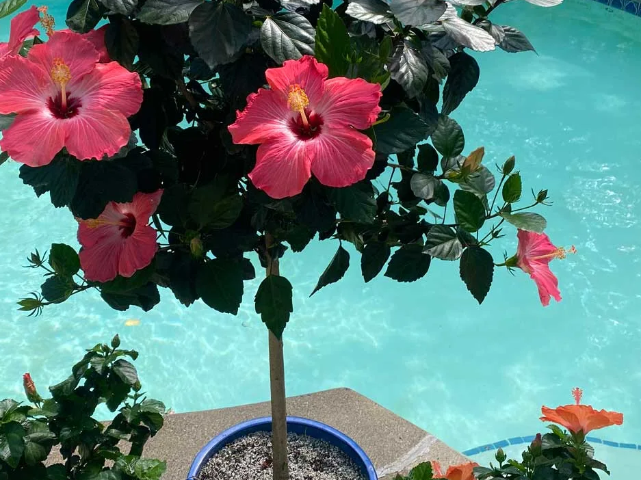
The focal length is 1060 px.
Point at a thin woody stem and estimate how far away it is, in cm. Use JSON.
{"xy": [278, 401], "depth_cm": 162.2}
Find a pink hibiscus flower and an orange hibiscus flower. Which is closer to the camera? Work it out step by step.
Pink hibiscus flower: at (63, 101), depth: about 108.1 cm
Orange hibiscus flower: at (580, 416), depth: about 154.7 cm
Comparison: 108.1 < 154.7
Answer: pink hibiscus flower
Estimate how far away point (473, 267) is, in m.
1.233
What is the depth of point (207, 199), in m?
1.191
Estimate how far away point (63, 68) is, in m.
1.066
